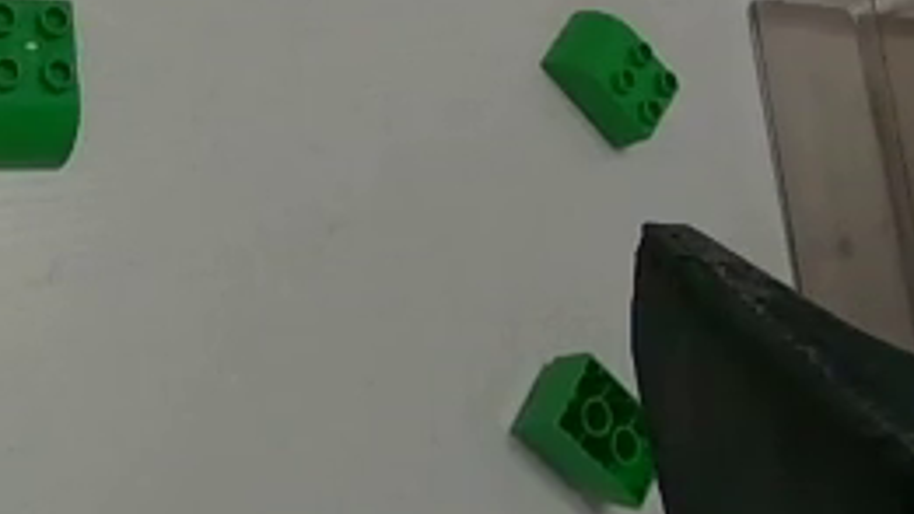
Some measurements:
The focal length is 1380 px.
If the green brick located at (15, 68) and the green lego located at (597, 57) were accidentally swapped, on which side of the green lego located at (597, 57) would the green brick located at (15, 68) then be, right or left? Right
Shifting my gaze from the green lego located at (597, 57) to the green brick located at (15, 68) in this shot, do my eyes move right or left? Left
